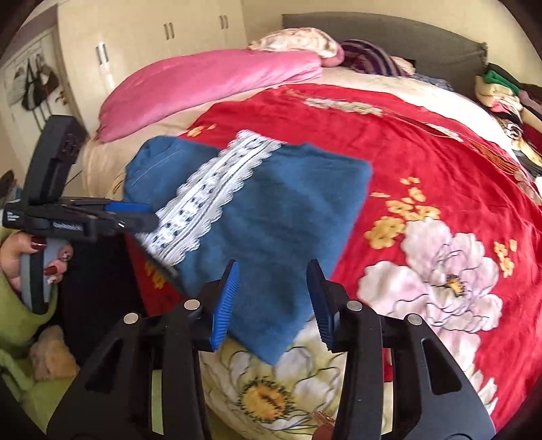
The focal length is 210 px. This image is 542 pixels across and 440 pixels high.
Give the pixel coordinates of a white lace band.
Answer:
(217,190)

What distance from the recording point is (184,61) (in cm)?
68.7

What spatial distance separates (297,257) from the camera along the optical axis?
16.7cm

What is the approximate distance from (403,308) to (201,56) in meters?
1.15

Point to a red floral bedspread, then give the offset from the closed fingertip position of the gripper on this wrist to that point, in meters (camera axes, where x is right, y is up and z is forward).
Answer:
[423,152], offset (0.269, 0.148, 0.152)

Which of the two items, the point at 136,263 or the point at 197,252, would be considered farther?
the point at 136,263

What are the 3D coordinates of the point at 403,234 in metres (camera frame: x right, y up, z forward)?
(0.129, -0.017, 0.172)

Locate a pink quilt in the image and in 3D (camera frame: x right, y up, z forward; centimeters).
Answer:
(210,81), at (-22.3, 50.5, 64.2)

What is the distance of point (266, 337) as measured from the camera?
0.13 metres

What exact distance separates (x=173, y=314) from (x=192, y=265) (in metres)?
0.12

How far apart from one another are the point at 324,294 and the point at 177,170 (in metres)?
0.27

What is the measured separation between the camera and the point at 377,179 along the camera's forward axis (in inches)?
9.43

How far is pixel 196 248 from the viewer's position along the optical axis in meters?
0.19

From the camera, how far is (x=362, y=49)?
106.0cm

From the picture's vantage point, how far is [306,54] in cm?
81.7

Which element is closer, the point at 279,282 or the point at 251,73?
the point at 279,282

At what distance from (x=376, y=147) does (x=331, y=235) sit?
0.21 m

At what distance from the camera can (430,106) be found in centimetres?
51.9

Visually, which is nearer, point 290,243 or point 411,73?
point 290,243

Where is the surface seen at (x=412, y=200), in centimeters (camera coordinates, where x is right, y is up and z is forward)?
(17.1, 1.9, 21.0)
